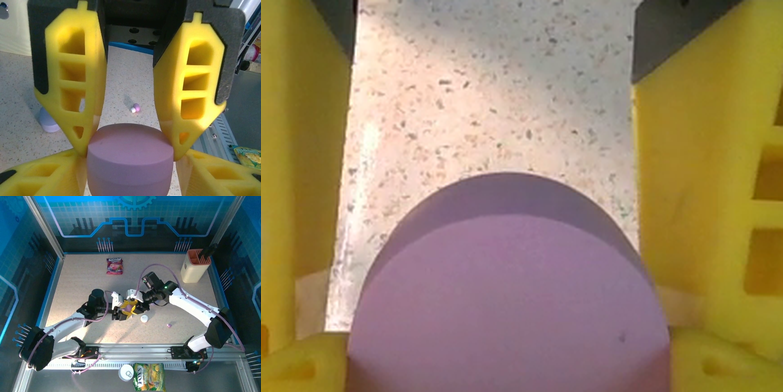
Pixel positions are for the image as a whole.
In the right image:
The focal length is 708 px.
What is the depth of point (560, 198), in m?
0.091
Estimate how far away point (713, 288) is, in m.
0.094
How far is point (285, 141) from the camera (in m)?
0.088
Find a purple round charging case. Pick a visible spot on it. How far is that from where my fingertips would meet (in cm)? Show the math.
Where the fingertips would meet: pixel (510, 374), depth ≈ 9.3 cm
Purple round charging case: pixel (506, 376), depth ≈ 8.3 cm
Ahead = object depth − fingertip depth = 8.3 − 9.3 = -1.0 cm
Right of the fingertips ≈ -0.1 cm
Down from the fingertips ≈ -0.4 cm
Straight-line distance = √(ahead² + right² + down²) = √((-1.0)² + (-0.1)² + (-0.4)²) = 1.1 cm
